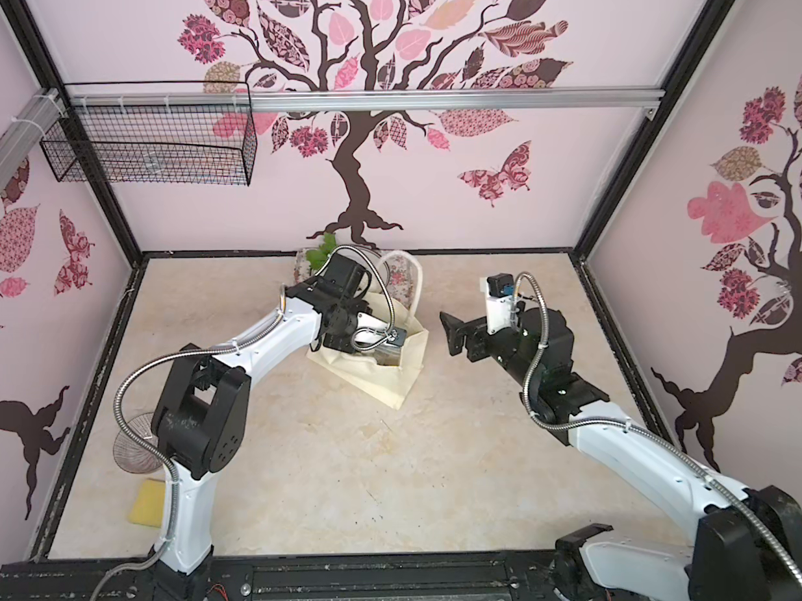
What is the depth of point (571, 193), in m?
1.174
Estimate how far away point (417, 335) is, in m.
0.902
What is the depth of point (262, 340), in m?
0.587
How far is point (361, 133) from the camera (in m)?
1.035
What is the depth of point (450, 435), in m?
0.926
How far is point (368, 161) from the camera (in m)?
1.083
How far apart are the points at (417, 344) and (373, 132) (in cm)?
47.4
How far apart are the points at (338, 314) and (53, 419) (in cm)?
63.9
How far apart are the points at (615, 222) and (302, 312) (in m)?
0.903
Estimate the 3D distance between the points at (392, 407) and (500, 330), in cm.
31.4
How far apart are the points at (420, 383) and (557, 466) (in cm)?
29.6
